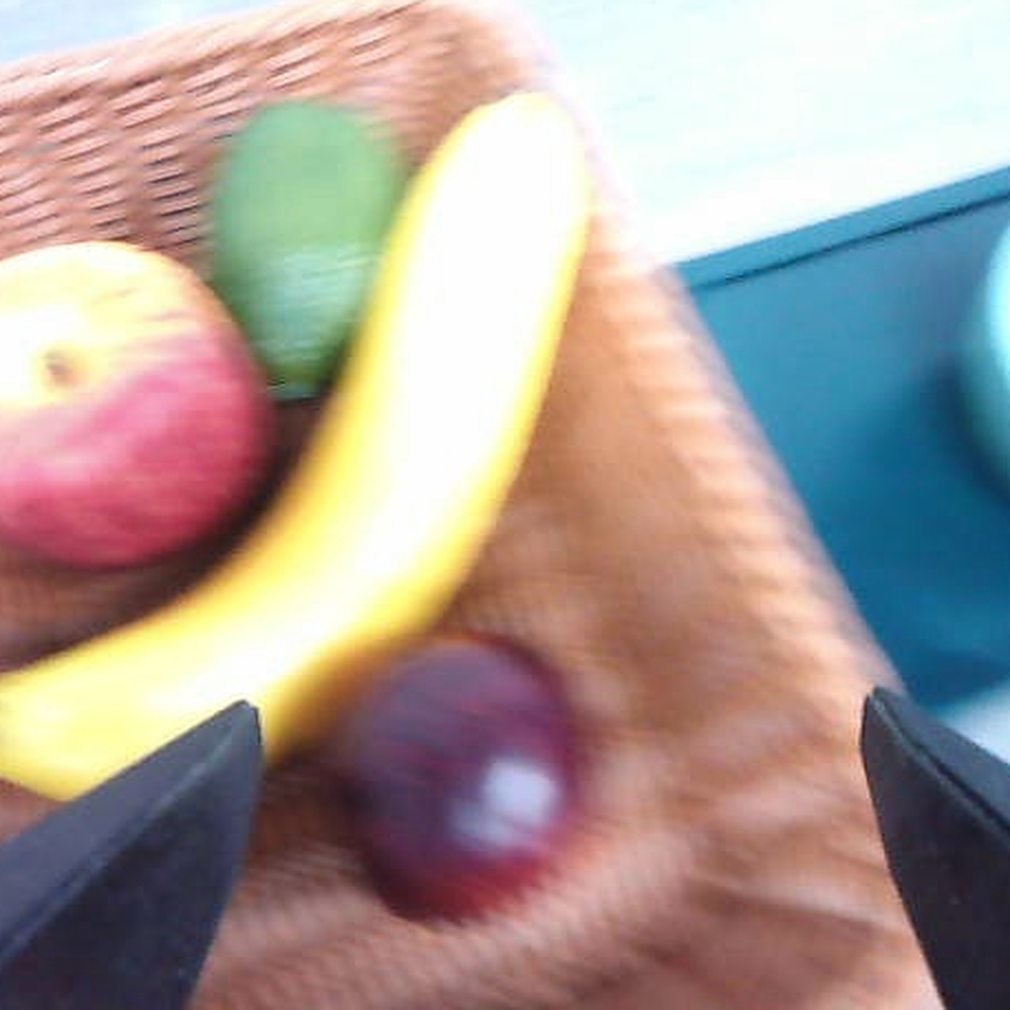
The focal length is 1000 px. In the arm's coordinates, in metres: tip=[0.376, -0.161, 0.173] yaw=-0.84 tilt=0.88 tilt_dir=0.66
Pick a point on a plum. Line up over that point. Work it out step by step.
Plum: pixel (464, 775)
Spot straight below the gripper: (540, 847)
Error right in the image ≈ -0.015 m
Error up in the image ≈ 0.011 m
Image right, in the arm's axes = (cos(yaw), sin(yaw)) = (cos(-0.84), sin(-0.84)) = (0.667, -0.745)
Image up, in the arm's axes = (-sin(yaw), cos(yaw)) = (0.745, 0.667)
Move = error right * image right + error up * image up = -0.015 * (0.667, -0.745) + 0.011 * (0.745, 0.667) = (-0.002, 0.019) m
Goal = tip + move = (0.376, -0.161) + (-0.002, 0.019) = (0.374, -0.142) m
Length of the move = sqrt((-0.002)^2 + 0.019^2) = 0.019 m
Lined up already (within 0.02 m)? 0.019 < 0.02, so yes
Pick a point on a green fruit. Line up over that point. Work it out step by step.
Green fruit: pixel (303, 237)
Spot straight below the gripper: (540, 847)
Error right in the image ≈ -0.060 m
Error up in the image ≈ 0.141 m
Image right, in the arm's axes = (cos(yaw), sin(yaw)) = (cos(-0.84), sin(-0.84)) = (0.667, -0.745)
Image up, in the arm's axes = (-sin(yaw), cos(yaw)) = (0.745, 0.667)
Move = error right * image right + error up * image up = -0.060 * (0.667, -0.745) + 0.141 * (0.745, 0.667) = (0.065, 0.139) m
Goal = tip + move = (0.376, -0.161) + (0.065, 0.139) = (0.441, -0.022) m
Length of the move = sqrt(0.065^2 + 0.139^2) = 0.153 m
Lined up already (within 0.02 m)? 0.153 >= 0.02, so no
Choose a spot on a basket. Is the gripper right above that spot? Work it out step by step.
Basket: pixel (726, 682)
Spot straight below the gripper: (540, 847)
Error right in the image ≈ 0.044 m
Error up in the image ≈ 0.040 m
Image right, in the arm's axes = (cos(yaw), sin(yaw)) = (cos(-0.84), sin(-0.84)) = (0.667, -0.745)
Image up, in the arm's axes = (-sin(yaw), cos(yaw)) = (0.745, 0.667)
Move = error right * image right + error up * image up = 0.044 * (0.667, -0.745) + 0.040 * (0.745, 0.667) = (0.059, -0.006) m
Goal = tip + move = (0.376, -0.161) + (0.059, -0.006) = (0.435, -0.167) m
Length of the move = sqrt(0.059^2 + (-0.006)^2) = 0.059 m
Lined up (within 0.02 m)? 0.059 >= 0.02, so no
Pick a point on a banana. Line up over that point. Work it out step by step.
Banana: pixel (375, 484)
Spot straight below the gripper: (540, 847)
Error right in the image ≈ -0.038 m
Error up in the image ≈ 0.079 m
Image right, in the arm's axes = (cos(yaw), sin(yaw)) = (cos(-0.84), sin(-0.84)) = (0.667, -0.745)
Image up, in the arm's axes = (-sin(yaw), cos(yaw)) = (0.745, 0.667)
Move = error right * image right + error up * image up = -0.038 * (0.667, -0.745) + 0.079 * (0.745, 0.667) = (0.034, 0.081) m
Goal = tip + move = (0.376, -0.161) + (0.034, 0.081) = (0.410, -0.080) m
Length of the move = sqrt(0.034^2 + 0.081^2) = 0.088 m
Lined up already (within 0.02 m)? 0.088 >= 0.02, so no
